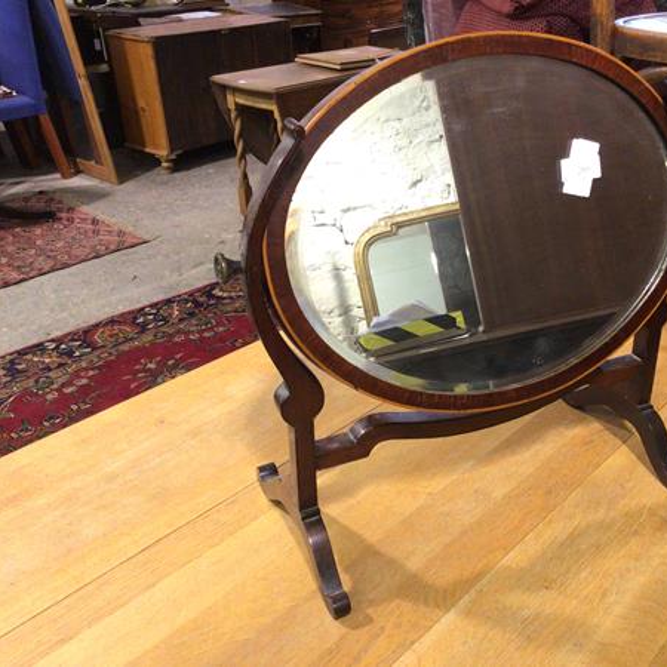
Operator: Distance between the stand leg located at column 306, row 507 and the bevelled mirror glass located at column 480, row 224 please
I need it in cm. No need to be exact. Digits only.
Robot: 36
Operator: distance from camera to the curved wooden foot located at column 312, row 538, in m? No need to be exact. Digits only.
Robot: 1.29
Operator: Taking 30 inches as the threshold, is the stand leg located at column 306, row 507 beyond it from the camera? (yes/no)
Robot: Yes.
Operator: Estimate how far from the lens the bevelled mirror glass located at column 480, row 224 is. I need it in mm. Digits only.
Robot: 1253
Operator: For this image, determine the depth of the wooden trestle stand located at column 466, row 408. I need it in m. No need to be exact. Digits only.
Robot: 1.28
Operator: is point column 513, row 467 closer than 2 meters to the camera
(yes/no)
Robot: Yes.
